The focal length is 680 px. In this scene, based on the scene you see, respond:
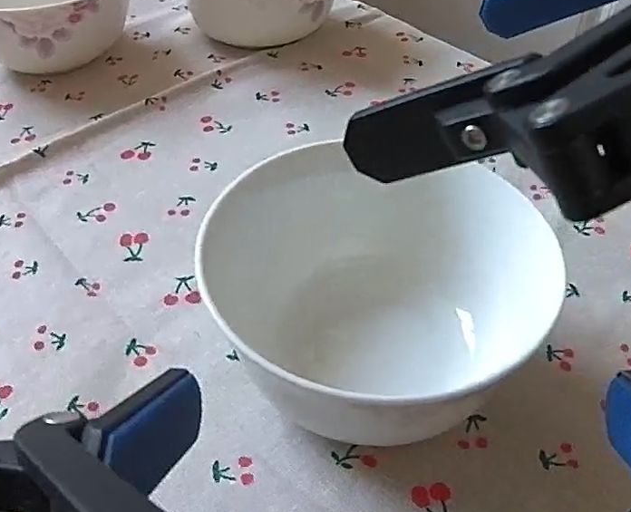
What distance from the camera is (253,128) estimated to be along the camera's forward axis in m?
0.336

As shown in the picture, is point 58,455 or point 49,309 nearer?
point 58,455

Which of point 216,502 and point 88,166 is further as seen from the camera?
point 88,166

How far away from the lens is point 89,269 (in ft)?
0.857

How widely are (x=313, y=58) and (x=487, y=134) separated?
0.276 metres

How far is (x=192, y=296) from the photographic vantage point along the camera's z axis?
0.253m

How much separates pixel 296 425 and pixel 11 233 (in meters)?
0.153

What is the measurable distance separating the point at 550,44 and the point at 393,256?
0.628 meters

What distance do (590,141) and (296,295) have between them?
0.481ft

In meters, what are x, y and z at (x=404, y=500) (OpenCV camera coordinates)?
(0.025, 0.074, 0.194)

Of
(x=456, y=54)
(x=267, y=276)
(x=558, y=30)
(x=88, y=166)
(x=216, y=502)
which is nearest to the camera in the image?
(x=216, y=502)

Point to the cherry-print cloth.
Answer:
(49, 170)

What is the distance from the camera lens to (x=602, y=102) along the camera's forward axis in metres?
0.095

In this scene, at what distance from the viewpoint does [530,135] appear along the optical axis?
100 millimetres

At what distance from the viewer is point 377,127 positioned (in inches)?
6.06

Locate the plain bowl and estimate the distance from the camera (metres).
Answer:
(382, 289), 0.245 metres

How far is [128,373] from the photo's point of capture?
22.6 centimetres

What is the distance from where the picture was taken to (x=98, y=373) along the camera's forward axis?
0.225 metres

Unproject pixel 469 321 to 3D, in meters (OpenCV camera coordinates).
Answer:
(0.052, 0.023, 0.227)
